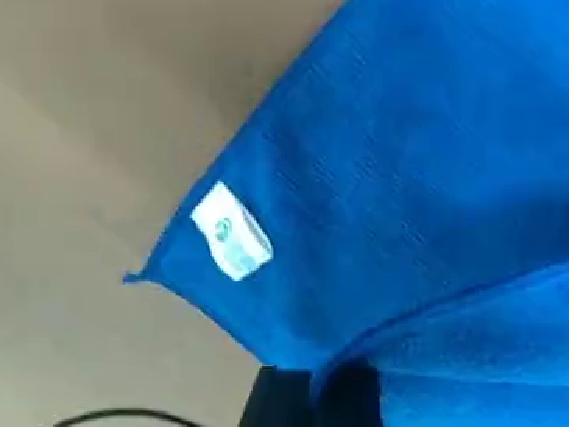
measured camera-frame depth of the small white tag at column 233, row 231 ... 0.242 metres.
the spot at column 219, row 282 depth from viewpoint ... 0.255 metres.
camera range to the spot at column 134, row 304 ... 0.277 metres.
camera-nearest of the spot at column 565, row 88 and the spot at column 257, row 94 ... The spot at column 565, row 88.
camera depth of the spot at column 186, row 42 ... 0.217 metres.
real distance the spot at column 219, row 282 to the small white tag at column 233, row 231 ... 0.026 metres.
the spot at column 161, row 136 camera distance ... 0.236 metres.
